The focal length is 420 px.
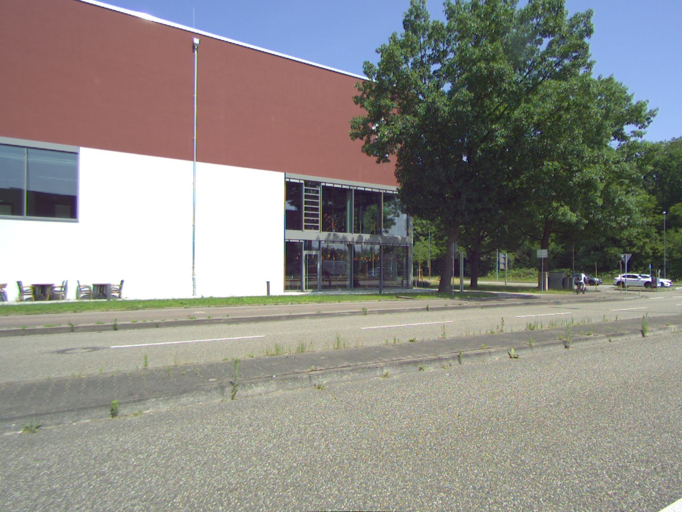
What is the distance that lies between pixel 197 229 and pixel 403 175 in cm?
1194

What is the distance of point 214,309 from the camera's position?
13953 mm

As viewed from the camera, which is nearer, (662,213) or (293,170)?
(293,170)

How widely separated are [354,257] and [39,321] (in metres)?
25.7

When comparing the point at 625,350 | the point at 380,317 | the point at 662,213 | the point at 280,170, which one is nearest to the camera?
the point at 625,350

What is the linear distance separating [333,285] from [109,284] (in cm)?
1305

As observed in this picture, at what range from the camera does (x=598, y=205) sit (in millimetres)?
35297

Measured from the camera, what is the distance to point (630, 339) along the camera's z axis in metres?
7.74

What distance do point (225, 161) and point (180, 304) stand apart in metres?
11.7

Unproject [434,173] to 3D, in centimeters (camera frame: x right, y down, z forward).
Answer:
(481, -403, 2128)

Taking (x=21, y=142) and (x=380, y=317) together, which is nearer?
(x=380, y=317)

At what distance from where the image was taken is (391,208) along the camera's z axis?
40743mm

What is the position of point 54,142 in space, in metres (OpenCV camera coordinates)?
(-13.74, -5.23, 20.70)

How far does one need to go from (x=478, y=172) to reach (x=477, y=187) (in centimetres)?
86

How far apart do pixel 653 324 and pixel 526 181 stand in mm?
14193

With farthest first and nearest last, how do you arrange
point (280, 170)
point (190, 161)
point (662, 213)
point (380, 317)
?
point (662, 213)
point (280, 170)
point (190, 161)
point (380, 317)

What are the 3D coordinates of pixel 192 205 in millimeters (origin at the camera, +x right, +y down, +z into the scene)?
(-8231, -2673, 23615)

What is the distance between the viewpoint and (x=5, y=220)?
19776 mm

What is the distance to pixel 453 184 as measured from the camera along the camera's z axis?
2154 centimetres

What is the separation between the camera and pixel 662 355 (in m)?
6.62

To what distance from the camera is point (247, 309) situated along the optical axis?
14274mm

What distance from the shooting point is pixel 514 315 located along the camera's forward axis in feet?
43.5

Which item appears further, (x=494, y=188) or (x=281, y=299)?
(x=494, y=188)
